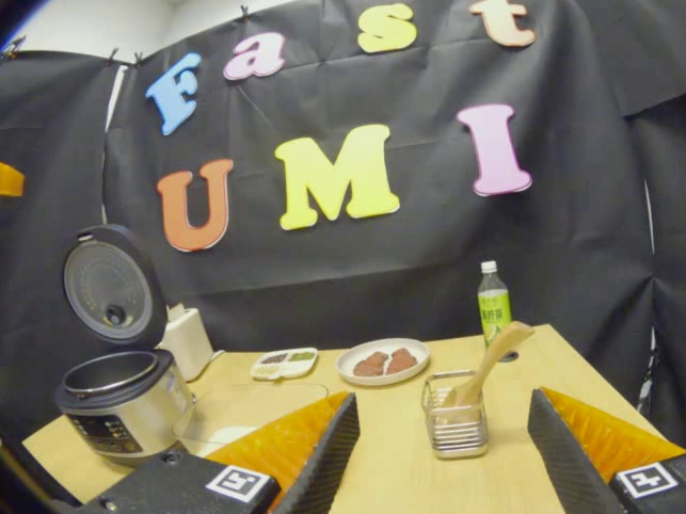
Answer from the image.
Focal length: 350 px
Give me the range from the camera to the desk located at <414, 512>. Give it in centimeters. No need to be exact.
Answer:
approx. 26 cm
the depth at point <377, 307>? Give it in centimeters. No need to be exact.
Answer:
approx. 93 cm
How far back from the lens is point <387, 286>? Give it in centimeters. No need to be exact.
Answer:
approx. 92 cm
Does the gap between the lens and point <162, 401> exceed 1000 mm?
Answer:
no
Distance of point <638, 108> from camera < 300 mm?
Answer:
no
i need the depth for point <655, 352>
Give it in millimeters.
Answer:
approx. 718 mm
